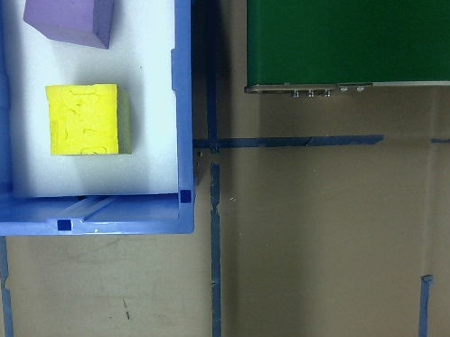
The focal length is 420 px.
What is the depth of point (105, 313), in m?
0.48
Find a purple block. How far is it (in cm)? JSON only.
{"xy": [70, 17], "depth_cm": 34.8}
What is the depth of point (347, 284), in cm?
47.4
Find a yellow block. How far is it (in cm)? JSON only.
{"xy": [81, 110], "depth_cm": 36.0}
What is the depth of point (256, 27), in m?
0.37
